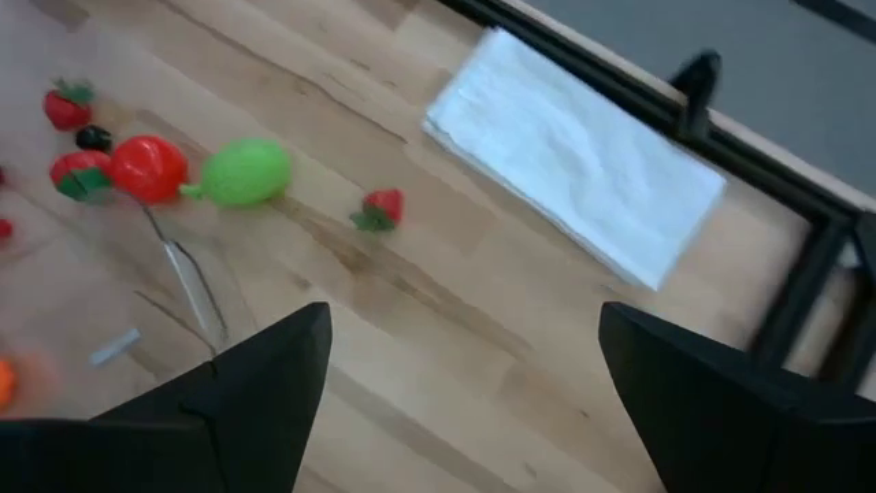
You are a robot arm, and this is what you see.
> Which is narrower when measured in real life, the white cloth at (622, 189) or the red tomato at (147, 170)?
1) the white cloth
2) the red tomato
2)
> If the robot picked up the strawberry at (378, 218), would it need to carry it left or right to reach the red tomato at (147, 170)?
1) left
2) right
1)
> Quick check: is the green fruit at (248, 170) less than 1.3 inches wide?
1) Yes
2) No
2)
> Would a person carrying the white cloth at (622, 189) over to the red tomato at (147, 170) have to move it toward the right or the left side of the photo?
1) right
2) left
2)
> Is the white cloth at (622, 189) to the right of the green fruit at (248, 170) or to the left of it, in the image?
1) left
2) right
2)
